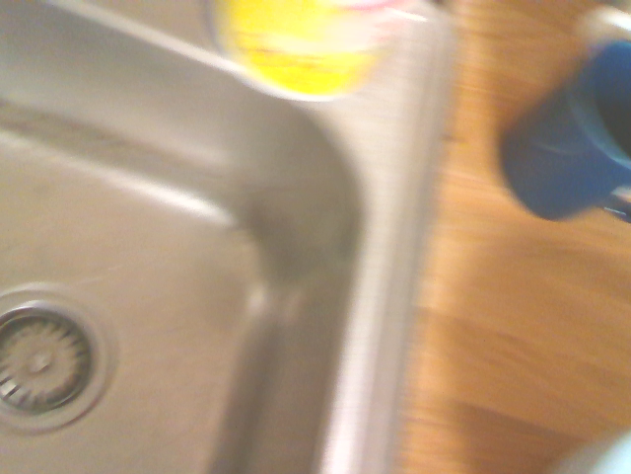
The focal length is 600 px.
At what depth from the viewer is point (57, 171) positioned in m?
0.481

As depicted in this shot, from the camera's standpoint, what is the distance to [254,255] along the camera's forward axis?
1.665ft

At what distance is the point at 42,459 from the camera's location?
17.07 inches

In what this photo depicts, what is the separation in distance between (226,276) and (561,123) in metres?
0.282

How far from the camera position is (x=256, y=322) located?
0.494 meters

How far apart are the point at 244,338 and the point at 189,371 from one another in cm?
5.0

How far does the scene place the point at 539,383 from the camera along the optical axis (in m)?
0.390

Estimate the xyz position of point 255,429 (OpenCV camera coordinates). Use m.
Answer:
(-0.046, 0.148, 0.450)

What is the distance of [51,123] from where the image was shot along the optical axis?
1.536ft

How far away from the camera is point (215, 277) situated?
19.68 inches

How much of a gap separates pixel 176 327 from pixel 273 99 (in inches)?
8.25

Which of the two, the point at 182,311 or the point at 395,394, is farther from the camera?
the point at 182,311

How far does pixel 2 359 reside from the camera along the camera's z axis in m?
0.446

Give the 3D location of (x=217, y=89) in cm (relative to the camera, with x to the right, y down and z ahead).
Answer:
(-6.4, -9.1, 38.6)

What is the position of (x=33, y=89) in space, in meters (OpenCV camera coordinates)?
(-0.206, -0.103, 0.437)

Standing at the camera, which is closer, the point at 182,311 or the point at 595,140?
the point at 595,140

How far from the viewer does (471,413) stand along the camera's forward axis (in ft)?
1.217

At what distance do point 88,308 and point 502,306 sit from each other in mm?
309

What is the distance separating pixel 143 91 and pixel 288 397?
0.230 metres
